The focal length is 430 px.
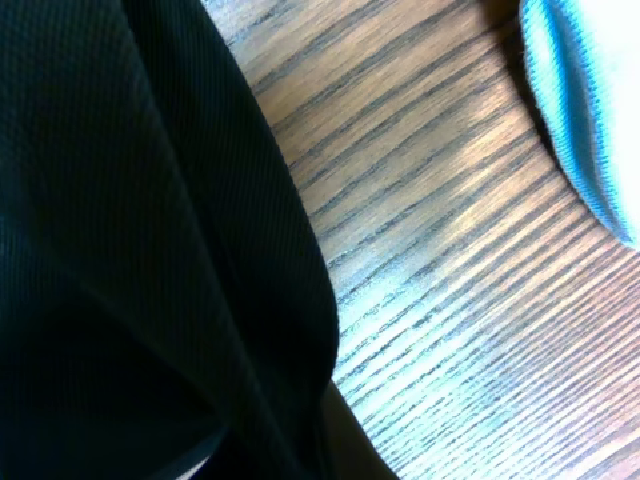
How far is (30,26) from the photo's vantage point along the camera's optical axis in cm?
6.6

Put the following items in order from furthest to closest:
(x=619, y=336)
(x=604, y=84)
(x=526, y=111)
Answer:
(x=619, y=336) → (x=526, y=111) → (x=604, y=84)

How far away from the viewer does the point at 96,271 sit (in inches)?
3.15

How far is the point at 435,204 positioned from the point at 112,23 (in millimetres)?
71

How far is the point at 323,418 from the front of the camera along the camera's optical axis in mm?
70

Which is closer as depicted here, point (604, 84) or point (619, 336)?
point (604, 84)

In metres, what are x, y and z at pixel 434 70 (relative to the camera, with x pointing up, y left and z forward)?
(0.034, -0.023, 0.087)

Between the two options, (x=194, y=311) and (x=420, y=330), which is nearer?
(x=194, y=311)

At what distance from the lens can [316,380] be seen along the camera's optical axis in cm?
8.6

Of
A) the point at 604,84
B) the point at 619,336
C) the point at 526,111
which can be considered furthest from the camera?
the point at 619,336

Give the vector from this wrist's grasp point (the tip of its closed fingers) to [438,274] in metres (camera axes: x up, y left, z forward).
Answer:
(0.027, -0.033, 0.007)

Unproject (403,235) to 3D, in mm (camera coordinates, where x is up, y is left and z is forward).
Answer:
(1, -18, 97)

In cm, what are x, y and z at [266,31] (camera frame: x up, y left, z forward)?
(3.9, 1.0, 7.9)

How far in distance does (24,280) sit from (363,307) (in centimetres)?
7.1

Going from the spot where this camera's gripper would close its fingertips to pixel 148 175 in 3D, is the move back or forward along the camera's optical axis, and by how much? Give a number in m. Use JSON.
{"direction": "back", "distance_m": 0.018}

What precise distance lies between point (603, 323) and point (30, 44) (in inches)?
5.50

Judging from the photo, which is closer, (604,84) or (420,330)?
(604,84)

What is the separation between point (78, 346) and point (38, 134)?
45 millimetres

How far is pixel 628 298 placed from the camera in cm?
11.4

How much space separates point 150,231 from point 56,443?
0.183 ft

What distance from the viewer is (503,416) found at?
0.119 meters

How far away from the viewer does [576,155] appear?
8.9 centimetres

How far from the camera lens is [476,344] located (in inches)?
4.32

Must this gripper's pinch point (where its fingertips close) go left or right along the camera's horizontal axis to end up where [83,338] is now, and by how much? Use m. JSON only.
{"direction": "left", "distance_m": 0.044}

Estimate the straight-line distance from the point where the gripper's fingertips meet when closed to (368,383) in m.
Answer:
0.022

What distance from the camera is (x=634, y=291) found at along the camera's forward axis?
0.114 m

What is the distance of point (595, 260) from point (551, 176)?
26mm
